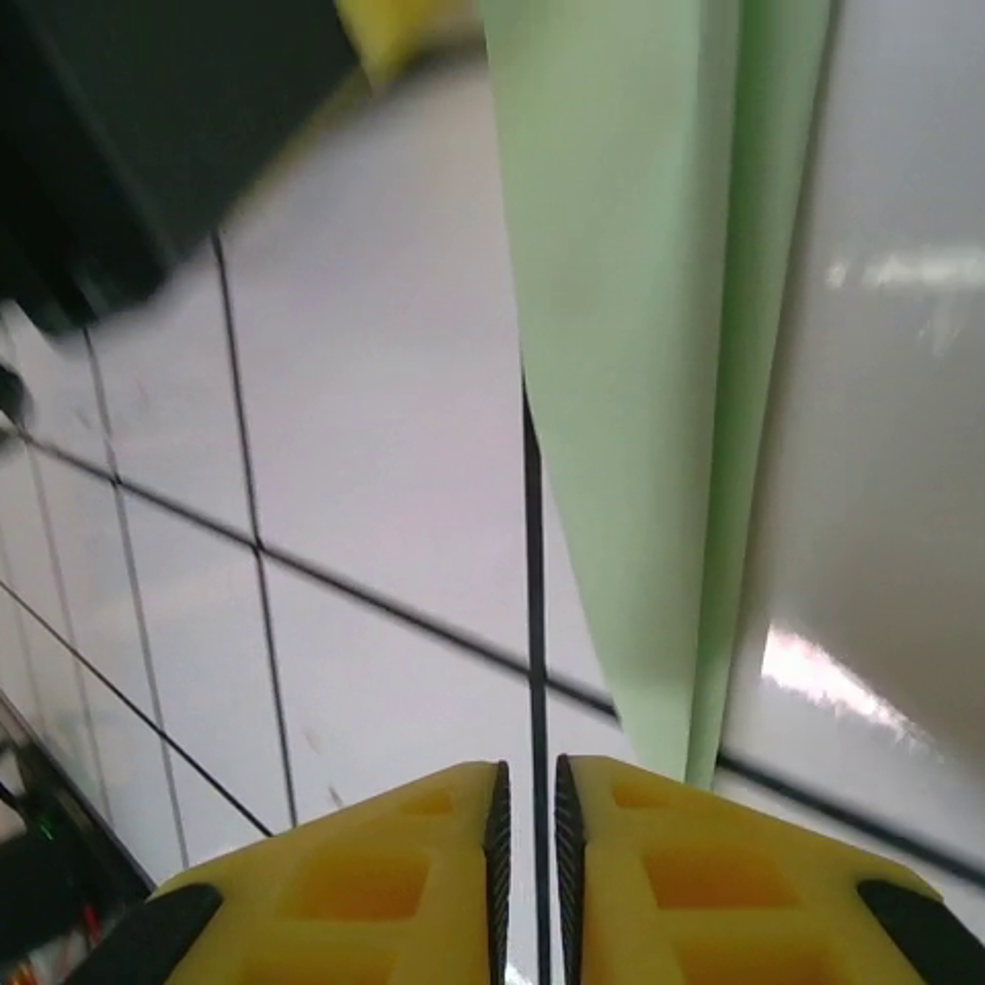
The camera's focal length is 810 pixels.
Lining my fingers up with the paper near (631, 370) takes a sideways move of 0.5 inches right.
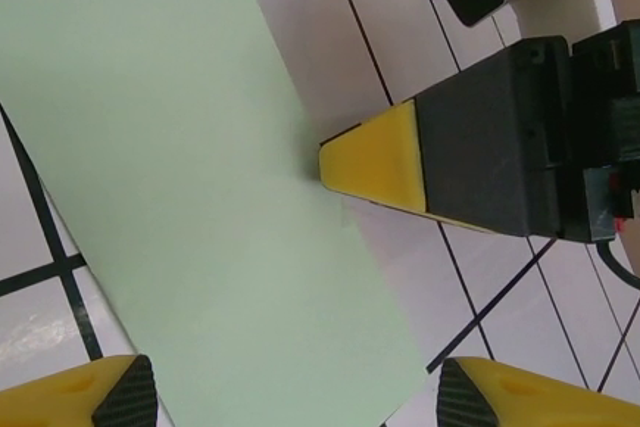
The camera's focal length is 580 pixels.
Lining my fingers up with the sheet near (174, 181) takes a sideways move of 1.6 inches left.
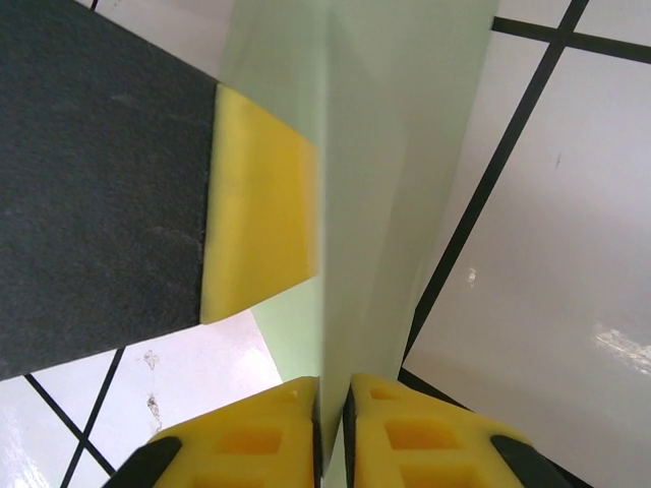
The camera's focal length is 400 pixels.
Lining my fingers up with the upright paper near (397, 153) takes a sideways move of 0.7 inches right.
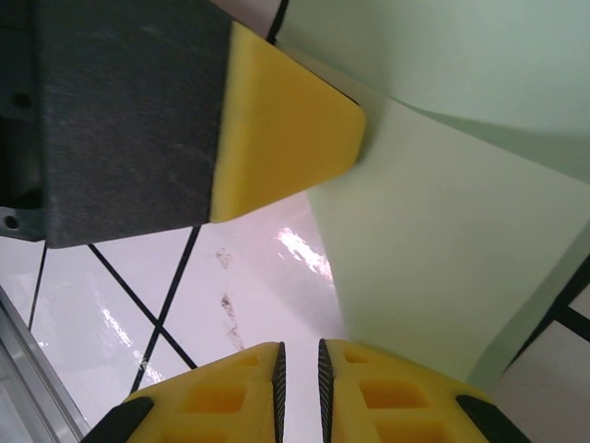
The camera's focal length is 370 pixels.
Lining my fingers up with the sheet near (433, 240) takes a sideways move of 1.3 inches right.
